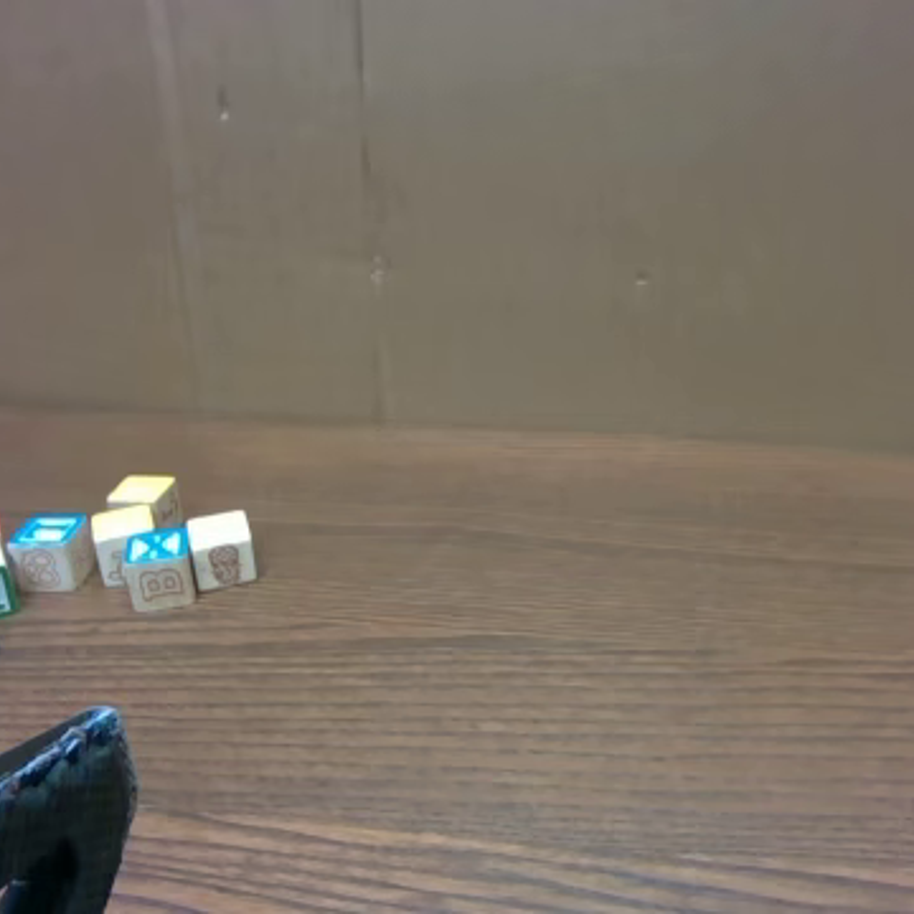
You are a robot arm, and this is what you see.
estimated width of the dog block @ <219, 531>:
0.032 metres
